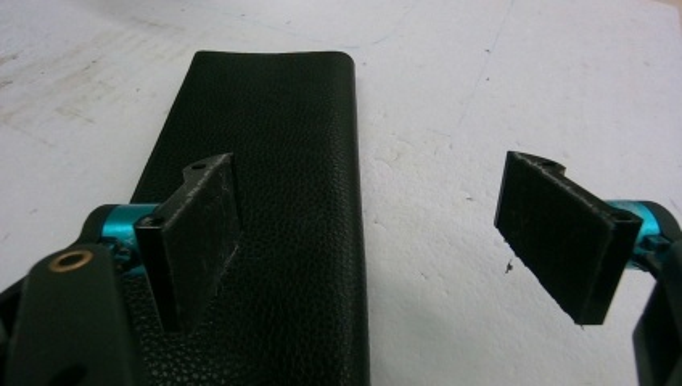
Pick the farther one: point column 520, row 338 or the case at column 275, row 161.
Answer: The case at column 275, row 161.
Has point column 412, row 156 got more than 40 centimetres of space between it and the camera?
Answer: Nope.
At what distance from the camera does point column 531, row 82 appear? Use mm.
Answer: 219 millimetres.
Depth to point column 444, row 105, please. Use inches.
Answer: 8 inches.
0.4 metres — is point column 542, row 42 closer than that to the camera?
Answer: Yep.
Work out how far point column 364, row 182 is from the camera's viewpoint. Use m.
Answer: 0.17 metres.
